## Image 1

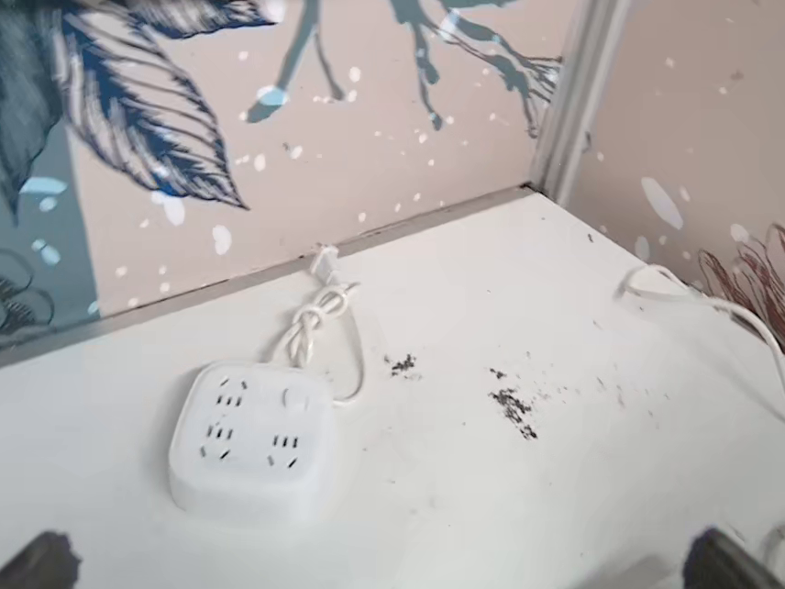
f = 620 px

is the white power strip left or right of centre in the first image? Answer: left
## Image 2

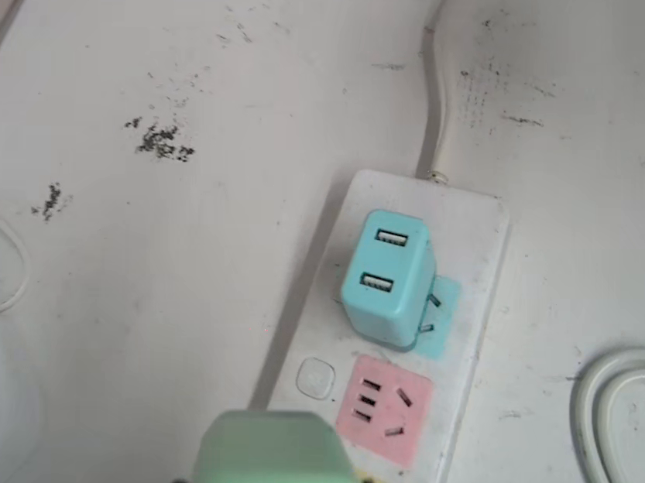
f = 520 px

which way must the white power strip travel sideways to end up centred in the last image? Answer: left
